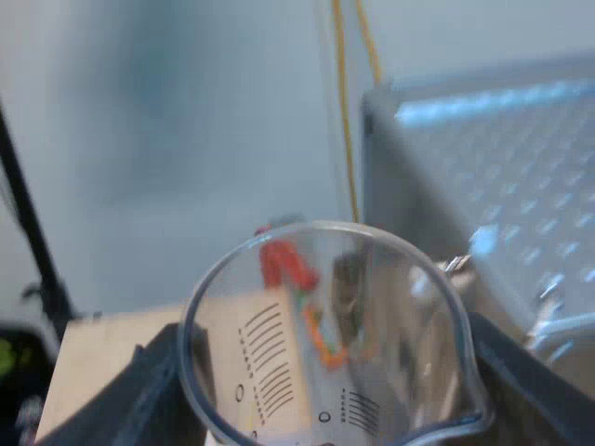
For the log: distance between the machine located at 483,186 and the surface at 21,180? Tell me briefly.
About 71.4 centimeters, straight-line.
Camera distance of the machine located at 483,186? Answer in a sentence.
The camera is 28.6 centimeters from the machine located at 483,186.
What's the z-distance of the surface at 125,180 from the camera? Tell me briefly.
Depth: 114.8 centimeters.
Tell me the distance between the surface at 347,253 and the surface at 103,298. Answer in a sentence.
The distance is about 125.8 centimeters.
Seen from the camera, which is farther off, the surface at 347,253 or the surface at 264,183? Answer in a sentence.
The surface at 264,183, it's more distant.
